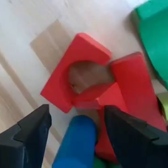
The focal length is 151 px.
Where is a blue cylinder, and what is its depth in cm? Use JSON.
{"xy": [74, 143], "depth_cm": 12.0}
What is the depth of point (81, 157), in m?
0.11
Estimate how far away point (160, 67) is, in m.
0.10
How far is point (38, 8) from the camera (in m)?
0.13
